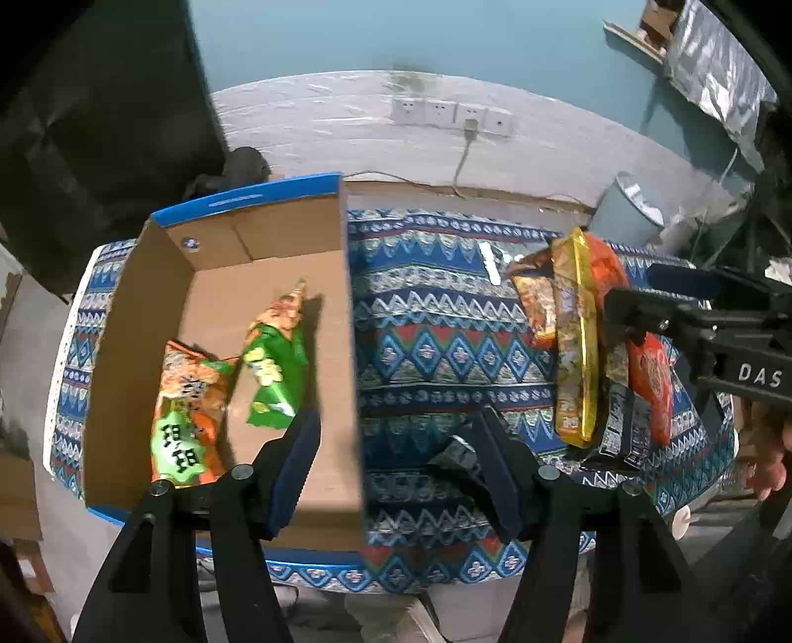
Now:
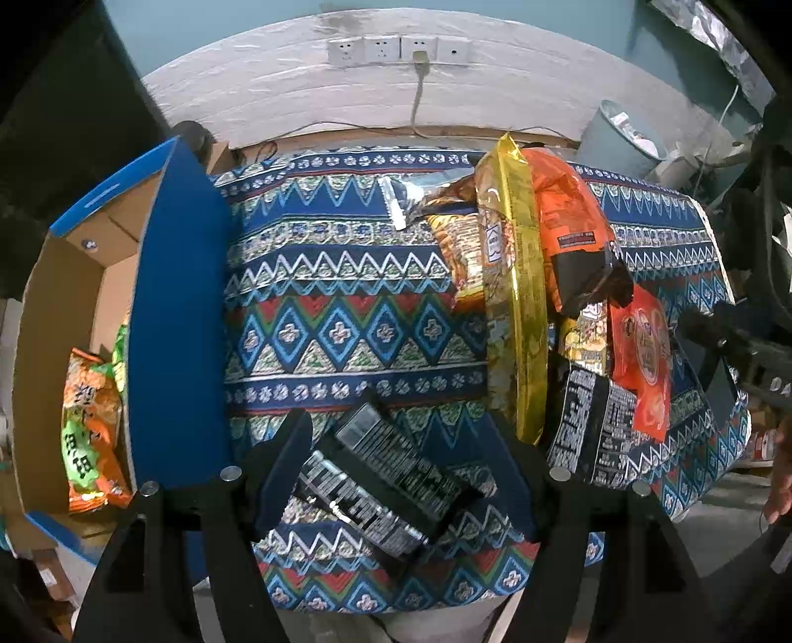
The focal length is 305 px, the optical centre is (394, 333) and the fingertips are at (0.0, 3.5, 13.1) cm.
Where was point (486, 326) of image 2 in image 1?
[557, 355]
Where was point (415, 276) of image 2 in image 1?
[505, 319]
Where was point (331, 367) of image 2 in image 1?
[456, 379]
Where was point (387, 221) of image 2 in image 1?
[485, 277]
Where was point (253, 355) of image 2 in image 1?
[392, 367]
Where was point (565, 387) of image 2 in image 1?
[609, 395]
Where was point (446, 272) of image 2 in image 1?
[525, 319]
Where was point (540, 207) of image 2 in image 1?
[593, 277]
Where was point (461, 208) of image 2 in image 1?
[535, 273]
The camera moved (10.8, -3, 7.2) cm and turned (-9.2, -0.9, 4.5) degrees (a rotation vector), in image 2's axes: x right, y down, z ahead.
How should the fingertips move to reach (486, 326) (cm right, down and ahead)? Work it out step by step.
In image 1: (557, 355)
Lens distortion: too large to triangulate
Depth by eye ≈ 23.5 cm
Right of the camera ≈ 7.4 cm
Down from the camera ≈ -0.6 cm
From the fingertips = (right, down, depth) − fingertips = (7.4, -0.6, 23.5) − (0.0, 3.5, 13.1) = (7.4, -4.1, 10.4) cm
Between the fingers? no
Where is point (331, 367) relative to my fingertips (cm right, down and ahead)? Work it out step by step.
In image 1: (456, 379)
Lens distortion: small
Without the rotation = (456, 379) rotated by (9.2, 0.9, -4.5) degrees = (462, 325)
Parallax in x = 462 − 331 = 131 px
Pixels from centre = 462 − 394 = 68 px
Depth = (focal length × move right − pixels from centre × move ahead) ÷ parallax = (305 × 10.8 − 68 × 7.2) ÷ 131 = (3294 − 489.6) ÷ 131 = 2804.4 ÷ 131 = 21.4 cm
Right of the camera = (x − centre x) × depth ÷ focal length = (331 − 394) × 21.4 ÷ 305 = -4.4 cm
Down from the camera = (y − centre y) × depth ÷ focal length = (367 − 333) × 21.4 ÷ 305 = 2.4 cm
From the fingertips = (right, down, depth) − fingertips = (-4.4, 2.4, 21.4) − (0.0, 3.5, 13.1) = (-4.4, -1.1, 8.3) cm
Between the fingers? no
